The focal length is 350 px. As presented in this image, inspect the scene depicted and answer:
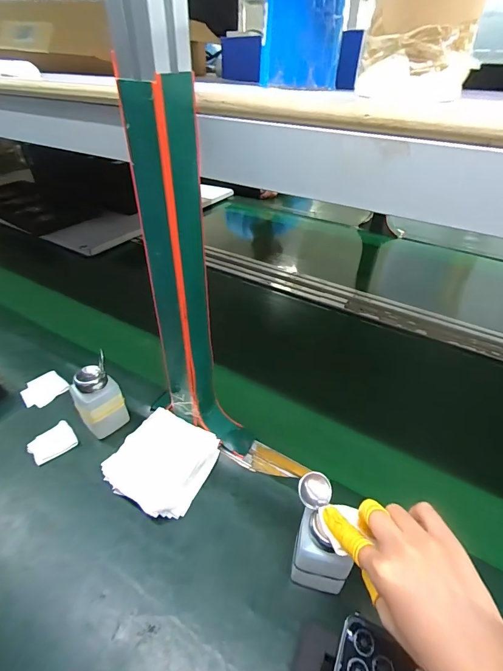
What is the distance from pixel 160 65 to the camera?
259 mm

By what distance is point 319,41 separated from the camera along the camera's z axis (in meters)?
0.363

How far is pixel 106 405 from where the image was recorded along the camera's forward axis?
477 millimetres

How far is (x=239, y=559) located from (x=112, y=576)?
0.135m

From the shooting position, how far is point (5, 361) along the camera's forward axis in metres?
0.608

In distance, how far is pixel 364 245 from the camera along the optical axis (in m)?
1.233

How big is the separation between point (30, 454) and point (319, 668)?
1.365 feet

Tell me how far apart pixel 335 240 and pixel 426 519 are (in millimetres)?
1134

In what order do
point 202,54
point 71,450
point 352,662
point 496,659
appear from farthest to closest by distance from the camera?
point 202,54 → point 71,450 → point 352,662 → point 496,659

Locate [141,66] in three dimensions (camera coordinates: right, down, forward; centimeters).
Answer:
(-8.2, -20.1, 26.4)

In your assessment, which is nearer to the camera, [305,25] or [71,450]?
[305,25]

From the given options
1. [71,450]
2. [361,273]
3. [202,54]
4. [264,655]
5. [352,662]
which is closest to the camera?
[352,662]

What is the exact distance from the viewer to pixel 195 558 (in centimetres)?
39.1

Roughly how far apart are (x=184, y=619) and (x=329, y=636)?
0.458ft

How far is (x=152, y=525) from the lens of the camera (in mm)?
412

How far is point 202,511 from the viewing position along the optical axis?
0.432 m

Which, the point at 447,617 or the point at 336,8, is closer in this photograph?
the point at 447,617

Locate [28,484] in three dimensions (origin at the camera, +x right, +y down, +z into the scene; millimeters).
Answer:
(-283, 189, 448)

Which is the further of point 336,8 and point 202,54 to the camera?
point 202,54

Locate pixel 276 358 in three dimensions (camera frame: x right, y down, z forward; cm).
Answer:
(5.6, 5.3, 79.8)

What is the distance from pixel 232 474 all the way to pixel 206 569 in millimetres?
112

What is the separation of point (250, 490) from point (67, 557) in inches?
8.67

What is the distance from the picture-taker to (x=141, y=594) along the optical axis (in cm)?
36.1
